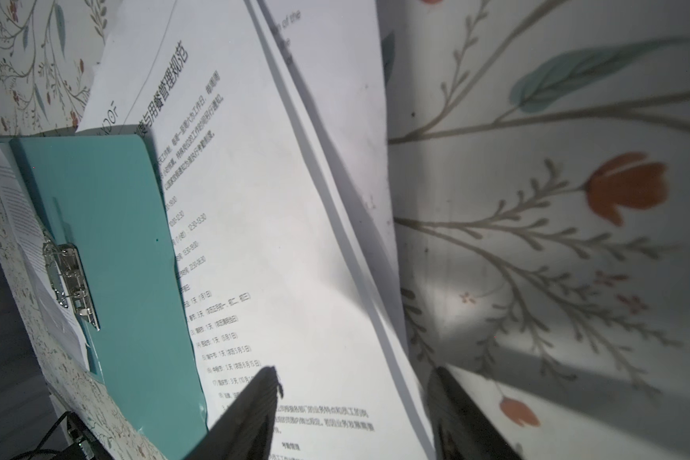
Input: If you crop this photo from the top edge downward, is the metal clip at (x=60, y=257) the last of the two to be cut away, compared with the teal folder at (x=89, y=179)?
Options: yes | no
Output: yes
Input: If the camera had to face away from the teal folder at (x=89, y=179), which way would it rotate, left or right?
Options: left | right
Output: right
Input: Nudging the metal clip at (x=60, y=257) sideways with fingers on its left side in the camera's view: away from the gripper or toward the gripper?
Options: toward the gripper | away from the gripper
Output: toward the gripper
